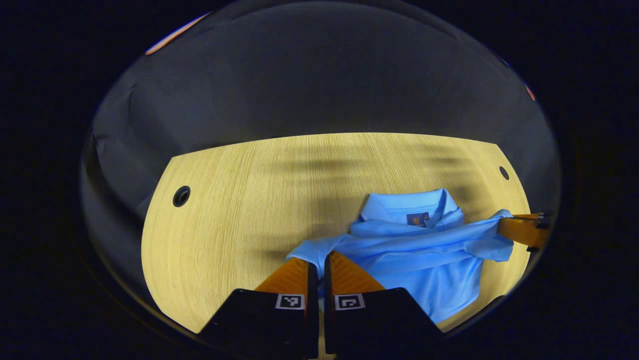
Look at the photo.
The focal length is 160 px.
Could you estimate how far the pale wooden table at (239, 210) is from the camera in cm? 25.7 cm.
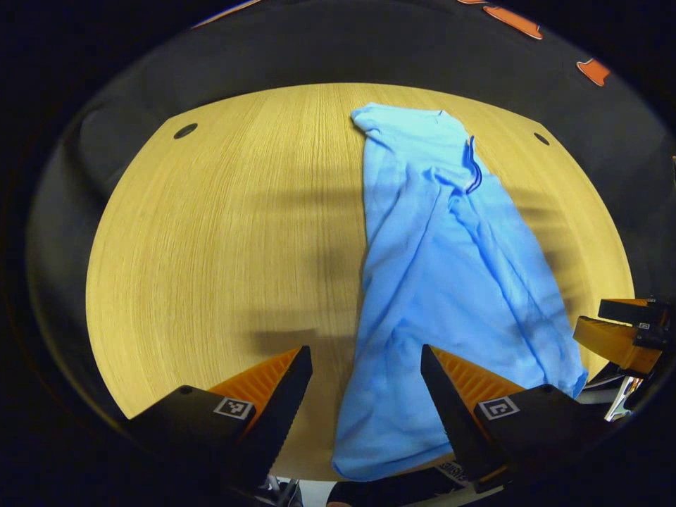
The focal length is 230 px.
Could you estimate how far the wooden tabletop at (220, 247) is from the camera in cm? 22.6 cm.
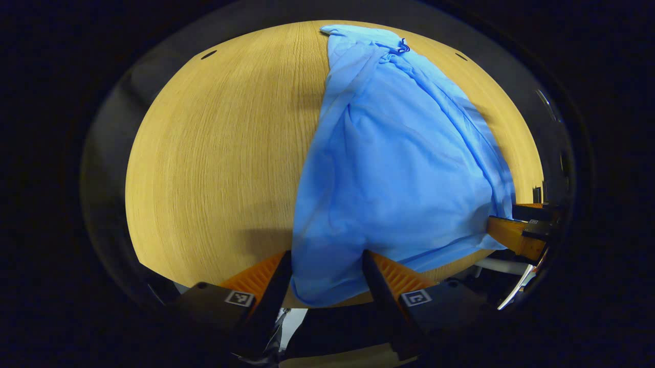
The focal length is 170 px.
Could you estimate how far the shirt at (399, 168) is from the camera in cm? 14.5 cm.
